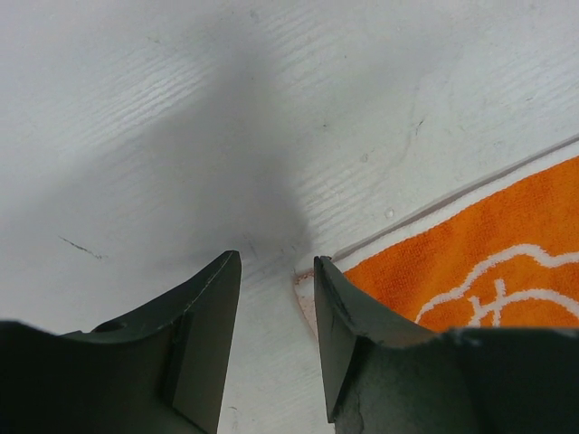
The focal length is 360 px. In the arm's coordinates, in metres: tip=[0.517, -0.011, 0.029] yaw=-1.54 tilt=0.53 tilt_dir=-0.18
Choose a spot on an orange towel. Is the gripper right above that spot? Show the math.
Orange towel: at (495, 266)
Where the gripper would land: (273, 250)
Error right in the picture: about 0.106 m
Error up in the picture: about -0.011 m
Picture right, in the arm's axes = (cos(yaw), sin(yaw)) = (cos(-1.54), sin(-1.54)) = (0.031, -1.000)
Picture up, in the arm's axes = (-sin(yaw), cos(yaw)) = (1.000, 0.031)
Move = error right * picture right + error up * picture up = 0.106 * (0.031, -1.000) + (-0.011) * (1.000, 0.031) = (-0.008, -0.106) m
Target = tip + move = (0.517, -0.011) + (-0.008, -0.106) = (0.509, -0.117) m
Length of the move = sqrt((-0.008)^2 + (-0.106)^2) = 0.106 m
Lined up (within 0.02 m)? 0.106 >= 0.02, so no
